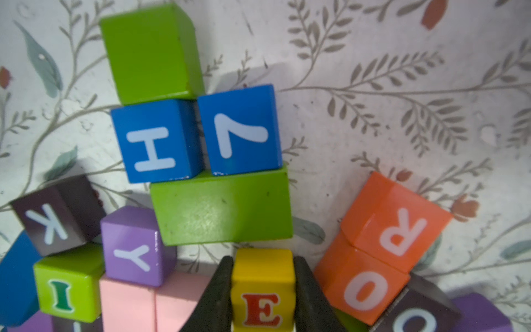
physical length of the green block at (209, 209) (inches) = 2.3
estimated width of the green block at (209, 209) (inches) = 1.1
